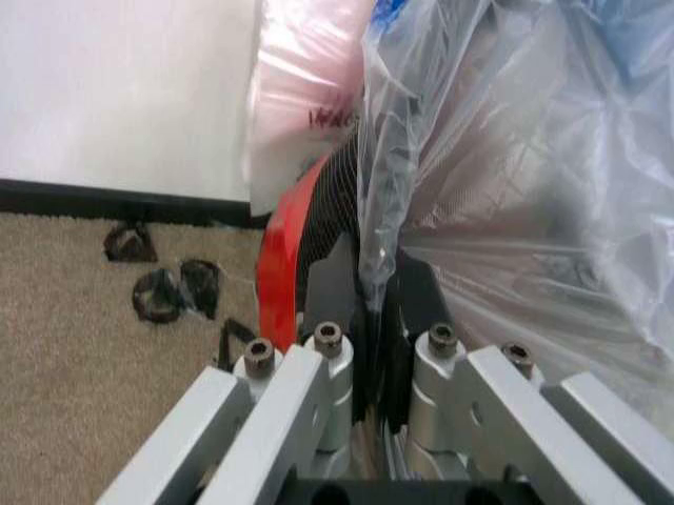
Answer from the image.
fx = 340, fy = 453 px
Given the spot at x=441, y=440 and the spot at x=158, y=86, the farther one from the lens is the spot at x=158, y=86.
The estimated depth of the spot at x=270, y=169 from the camera is 35.9cm.
Between the spot at x=139, y=475 and the spot at x=24, y=449, the one that lies farther from the camera is the spot at x=24, y=449.
